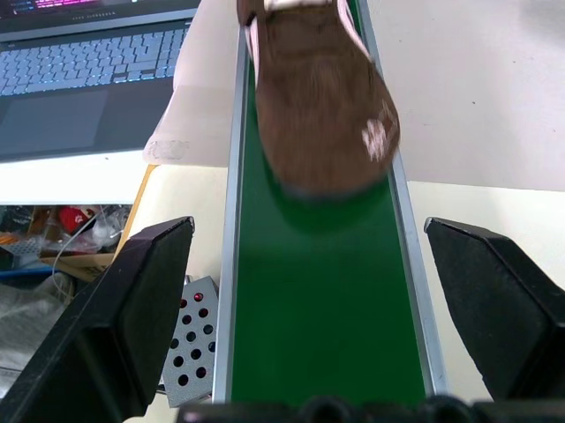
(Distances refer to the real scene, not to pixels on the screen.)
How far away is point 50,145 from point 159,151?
0.188 metres

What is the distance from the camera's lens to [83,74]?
1.354 ft

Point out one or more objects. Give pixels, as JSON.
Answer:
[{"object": "shoe", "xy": [318, 98]}]

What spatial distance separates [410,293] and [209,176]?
0.158 m

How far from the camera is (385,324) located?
12.1 centimetres

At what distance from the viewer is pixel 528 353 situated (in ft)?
0.209

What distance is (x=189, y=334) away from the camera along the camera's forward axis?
18.4 cm

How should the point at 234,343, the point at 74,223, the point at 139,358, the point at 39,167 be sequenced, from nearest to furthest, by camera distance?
the point at 139,358
the point at 234,343
the point at 39,167
the point at 74,223

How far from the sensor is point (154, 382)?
0.073 m

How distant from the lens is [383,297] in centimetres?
12.6

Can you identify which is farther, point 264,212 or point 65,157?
point 65,157

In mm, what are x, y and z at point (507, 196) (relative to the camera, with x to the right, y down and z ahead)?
(132, -9, 201)

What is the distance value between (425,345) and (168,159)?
212 mm

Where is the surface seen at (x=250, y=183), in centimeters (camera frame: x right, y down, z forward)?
(-1.4, -1.3, 15.6)

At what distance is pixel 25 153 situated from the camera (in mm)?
369

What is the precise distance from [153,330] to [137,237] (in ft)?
0.073

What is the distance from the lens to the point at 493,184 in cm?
21.1

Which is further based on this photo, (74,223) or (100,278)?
(74,223)
